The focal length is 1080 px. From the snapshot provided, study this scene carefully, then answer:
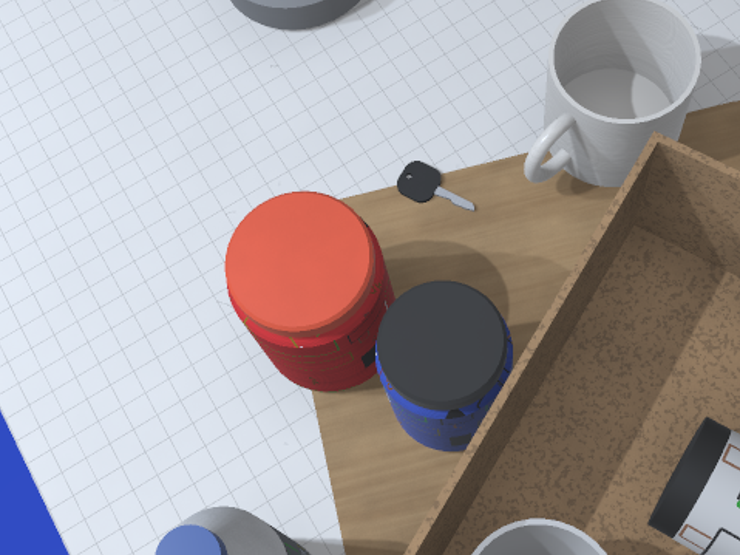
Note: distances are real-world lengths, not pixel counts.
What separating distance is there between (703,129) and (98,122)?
1.381ft

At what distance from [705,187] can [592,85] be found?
159mm

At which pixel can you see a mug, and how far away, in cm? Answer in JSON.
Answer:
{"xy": [617, 79], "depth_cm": 73.5}

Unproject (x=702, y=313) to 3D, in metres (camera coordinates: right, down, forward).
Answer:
(0.208, 0.022, 0.673)

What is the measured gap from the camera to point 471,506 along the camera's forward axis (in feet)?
2.127

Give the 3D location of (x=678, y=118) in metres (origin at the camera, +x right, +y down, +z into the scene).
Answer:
(0.188, -0.097, 0.654)

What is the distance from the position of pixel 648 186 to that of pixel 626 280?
0.236ft

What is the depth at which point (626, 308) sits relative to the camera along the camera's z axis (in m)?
0.680

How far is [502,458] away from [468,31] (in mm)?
306

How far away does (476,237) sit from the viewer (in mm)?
712

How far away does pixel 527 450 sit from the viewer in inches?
25.82

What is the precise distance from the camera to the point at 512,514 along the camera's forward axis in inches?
25.35

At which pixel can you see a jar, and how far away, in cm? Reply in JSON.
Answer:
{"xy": [309, 288], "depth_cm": 58.0}

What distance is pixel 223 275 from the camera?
72.4 centimetres

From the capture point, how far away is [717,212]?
62.1 cm

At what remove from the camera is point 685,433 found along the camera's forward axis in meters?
0.648

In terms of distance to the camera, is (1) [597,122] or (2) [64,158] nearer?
(1) [597,122]

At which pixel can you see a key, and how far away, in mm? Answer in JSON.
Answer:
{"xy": [427, 184], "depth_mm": 725}
